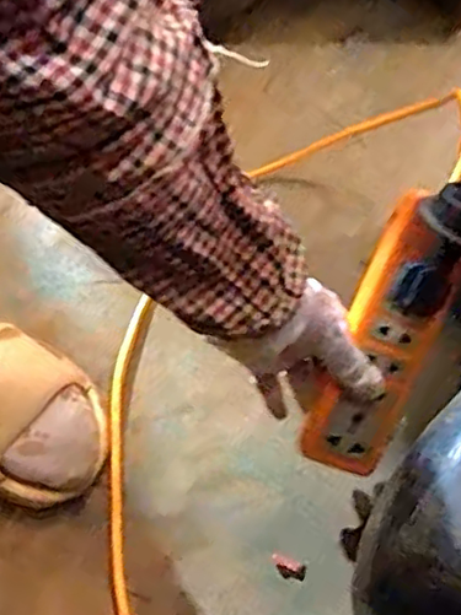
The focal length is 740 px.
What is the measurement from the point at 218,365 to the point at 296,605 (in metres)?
0.194

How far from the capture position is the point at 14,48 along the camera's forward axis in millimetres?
238

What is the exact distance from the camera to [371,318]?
1.536 ft

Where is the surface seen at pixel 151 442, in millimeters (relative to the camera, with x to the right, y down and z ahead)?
(-59, 103, 566)

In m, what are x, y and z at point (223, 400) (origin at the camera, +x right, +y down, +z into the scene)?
(-0.005, 0.074, 0.580)

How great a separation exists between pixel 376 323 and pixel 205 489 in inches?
7.26

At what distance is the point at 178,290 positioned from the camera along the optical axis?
369 mm

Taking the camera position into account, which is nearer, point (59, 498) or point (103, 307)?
point (59, 498)

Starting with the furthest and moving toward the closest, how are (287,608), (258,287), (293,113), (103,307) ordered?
(293,113), (103,307), (287,608), (258,287)

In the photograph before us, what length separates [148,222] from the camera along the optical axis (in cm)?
32.4

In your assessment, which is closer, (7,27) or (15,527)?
(7,27)

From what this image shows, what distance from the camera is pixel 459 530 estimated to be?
0.253m

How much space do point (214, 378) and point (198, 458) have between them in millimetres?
66

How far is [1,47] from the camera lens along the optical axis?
0.776ft

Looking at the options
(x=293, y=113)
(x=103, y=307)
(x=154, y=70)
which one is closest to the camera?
(x=154, y=70)

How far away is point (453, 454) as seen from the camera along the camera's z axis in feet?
0.888

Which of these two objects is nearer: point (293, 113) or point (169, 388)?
point (169, 388)

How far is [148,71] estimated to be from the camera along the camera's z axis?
0.270m

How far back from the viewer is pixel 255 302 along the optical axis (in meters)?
0.377

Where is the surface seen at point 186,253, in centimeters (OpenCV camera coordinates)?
(-2.0, -2.5, 34.7)

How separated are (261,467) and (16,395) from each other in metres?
0.184

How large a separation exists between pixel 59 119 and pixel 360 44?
644mm

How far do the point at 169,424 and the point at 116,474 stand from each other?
0.054 meters
